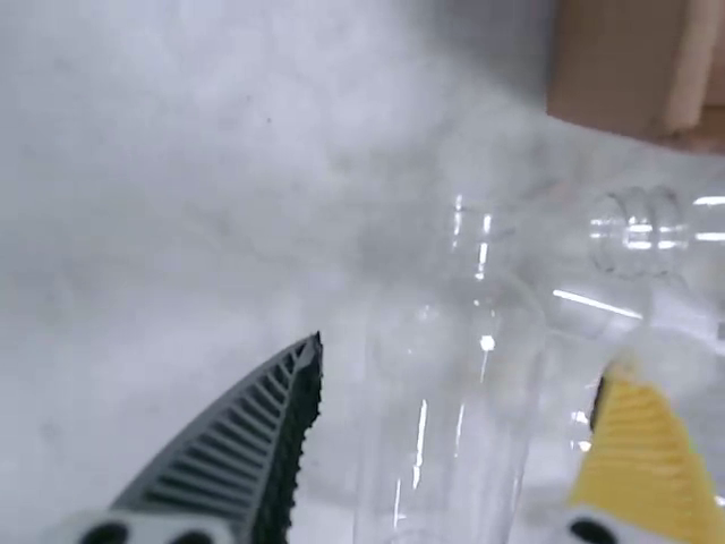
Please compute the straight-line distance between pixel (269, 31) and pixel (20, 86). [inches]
~2 inches.
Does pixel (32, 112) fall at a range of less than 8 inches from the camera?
Yes.
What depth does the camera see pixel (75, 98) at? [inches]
~5 inches.
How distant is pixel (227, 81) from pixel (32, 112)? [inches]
~2 inches.
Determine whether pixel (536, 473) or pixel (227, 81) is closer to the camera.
Pixel (227, 81).
